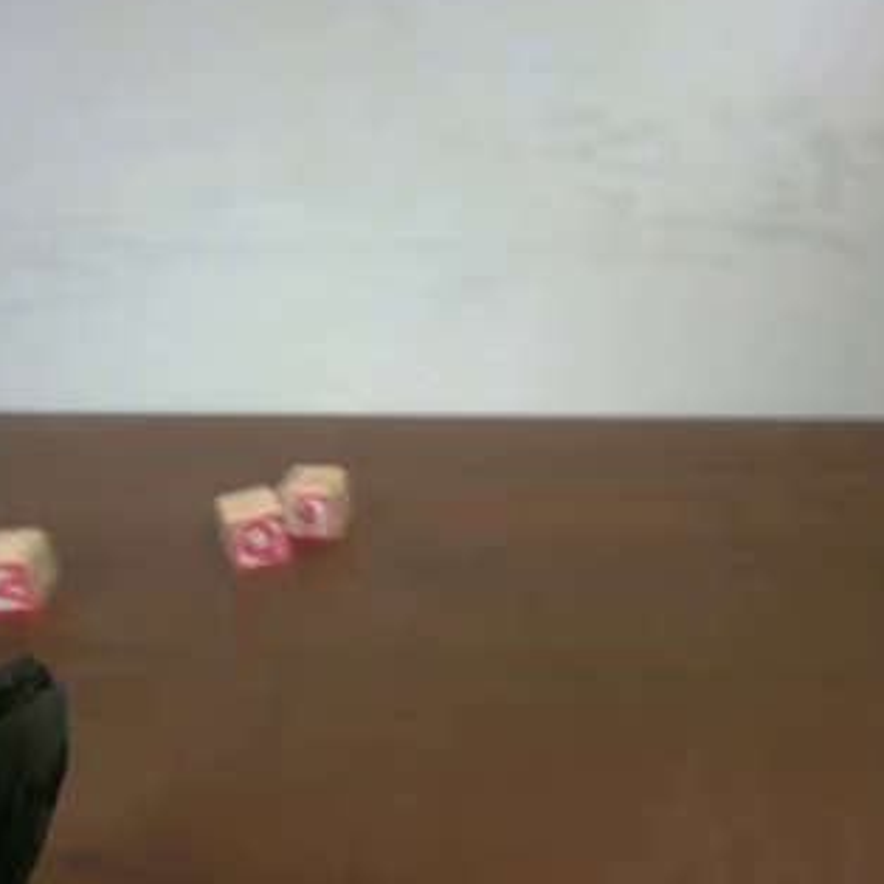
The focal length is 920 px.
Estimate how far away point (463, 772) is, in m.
0.348
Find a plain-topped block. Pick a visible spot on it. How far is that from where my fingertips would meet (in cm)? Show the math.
Where the fingertips would meet: at (497, 710), depth ≈ 9.5 cm
Plain-topped block: at (9, 561), depth ≈ 44.2 cm
Forward = object depth - fingertip depth = 44.2 - 9.5 = 34.7 cm
Right of the fingertips ≈ -23.8 cm
Down from the fingertips ≈ 5.6 cm
Total distance = sqrt(forward^2 + right^2 + down^2) = sqrt(34.7^2 + (-23.8)^2 + 5.6^2) = 42.4 cm
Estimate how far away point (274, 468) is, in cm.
58.8
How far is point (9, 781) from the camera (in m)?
0.085
